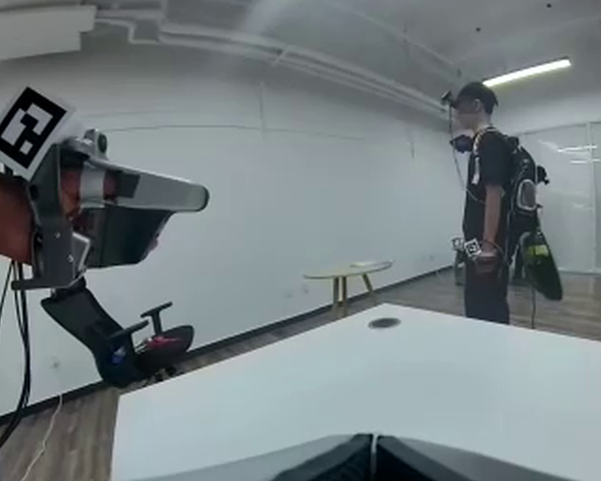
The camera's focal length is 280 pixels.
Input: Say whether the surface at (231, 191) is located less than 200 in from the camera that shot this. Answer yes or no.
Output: Yes.
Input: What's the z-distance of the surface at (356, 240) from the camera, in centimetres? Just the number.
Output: 333.8
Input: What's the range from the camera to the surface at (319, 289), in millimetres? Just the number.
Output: 3068
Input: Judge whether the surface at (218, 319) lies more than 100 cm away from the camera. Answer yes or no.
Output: Yes.
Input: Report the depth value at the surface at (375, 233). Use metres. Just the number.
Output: 3.485
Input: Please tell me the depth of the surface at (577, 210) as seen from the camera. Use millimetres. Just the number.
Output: 2869
